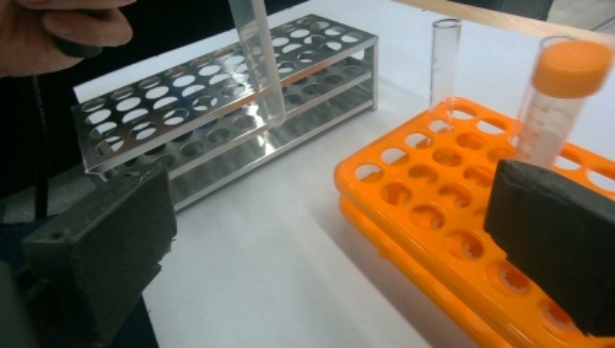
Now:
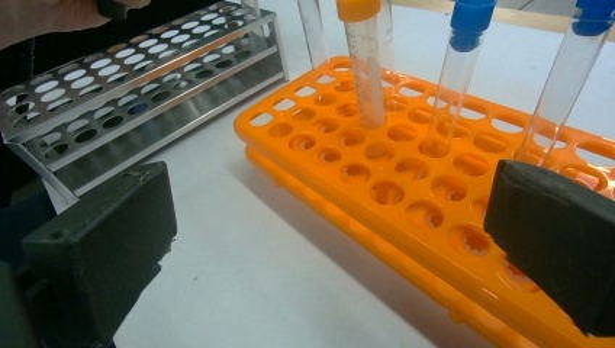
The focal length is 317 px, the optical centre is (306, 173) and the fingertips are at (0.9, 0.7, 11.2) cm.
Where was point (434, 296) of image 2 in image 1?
out of view
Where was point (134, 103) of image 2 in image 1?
[214, 128]
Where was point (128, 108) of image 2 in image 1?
[208, 132]
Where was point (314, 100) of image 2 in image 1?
[426, 151]
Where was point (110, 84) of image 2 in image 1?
[196, 110]
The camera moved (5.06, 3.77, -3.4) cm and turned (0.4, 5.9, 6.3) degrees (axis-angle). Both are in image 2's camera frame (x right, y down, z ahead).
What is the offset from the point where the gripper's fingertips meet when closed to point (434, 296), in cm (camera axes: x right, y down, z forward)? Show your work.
Same point in image 1: out of view, so can't triangulate
Depth by eye ≈ 15.3 cm
Right of the camera = (x − centre x) × depth / focal length = (434 − 306) × 15.3 / 317 = 6.2 cm
Down from the camera = (y − centre y) × depth / focal length = (296 − 173) × 15.3 / 317 = 5.9 cm
Offset = (right, down, depth) − fingertips = (6.2, 5.9, 15.3) − (0.9, 0.7, 11.2) = (5.3, 5.2, 4.1) cm
Between the fingers? no
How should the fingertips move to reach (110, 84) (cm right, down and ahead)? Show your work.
Same point in image 1: (196, 110)
Lens distortion: small
With the camera's turn undone = (196, 110) rotated by (-0.4, -5.9, -6.3) degrees = (152, 124)
Shift in x = 152 − 110 = 42 px
Pixels from centre = 152 − 306 = -154 px
Depth = (focal length × move right − pixels from centre × move ahead) / shift = (317 × 5.06 − (-154) × (-3.4)) / 42 = (1604.02 − 523.6) / 42 = 1080.42 / 42 = 25.7 cm
Right of the camera ≈ -16.1 cm
Down from the camera ≈ -7.3 cm
Offset = (right, down, depth) − fingertips = (-16.1, -7.3, 25.7) − (0.9, 0.7, 11.2) = (-17.0, -8.0, 14.5) cm
Between the fingers? no
